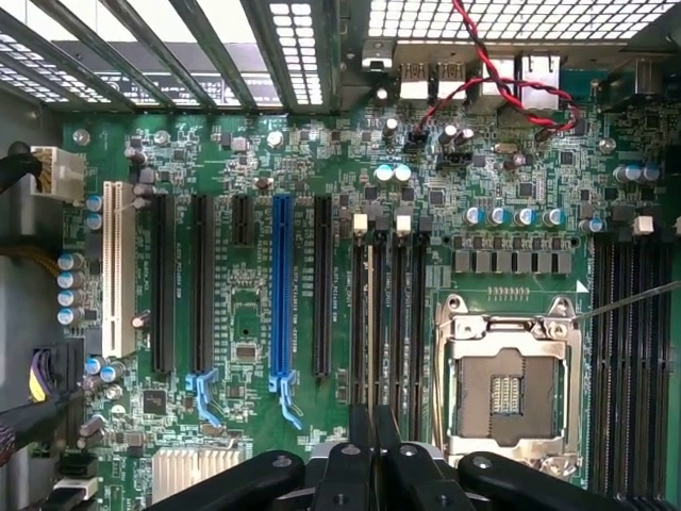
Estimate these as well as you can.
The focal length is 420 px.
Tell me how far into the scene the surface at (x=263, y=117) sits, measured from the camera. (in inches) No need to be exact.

9 inches

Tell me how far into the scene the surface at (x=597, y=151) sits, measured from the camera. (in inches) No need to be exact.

8 inches

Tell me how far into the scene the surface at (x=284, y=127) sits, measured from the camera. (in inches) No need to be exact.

9 inches

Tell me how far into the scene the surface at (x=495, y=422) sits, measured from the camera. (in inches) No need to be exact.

8 inches

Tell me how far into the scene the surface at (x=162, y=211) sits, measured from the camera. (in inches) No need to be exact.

8 inches

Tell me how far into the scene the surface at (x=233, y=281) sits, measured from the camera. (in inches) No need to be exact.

9 inches

